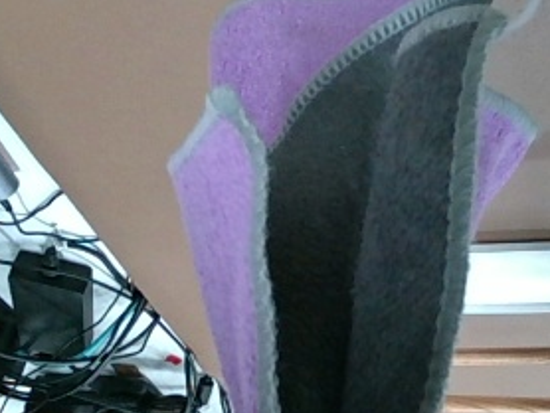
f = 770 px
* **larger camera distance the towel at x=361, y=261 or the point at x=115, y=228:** point at x=115, y=228
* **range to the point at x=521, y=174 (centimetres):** 59.6
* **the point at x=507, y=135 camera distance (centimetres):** 18.9
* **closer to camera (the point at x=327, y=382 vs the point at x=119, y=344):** point at x=327, y=382
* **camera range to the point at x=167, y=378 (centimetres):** 103.9
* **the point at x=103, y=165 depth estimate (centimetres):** 68.7
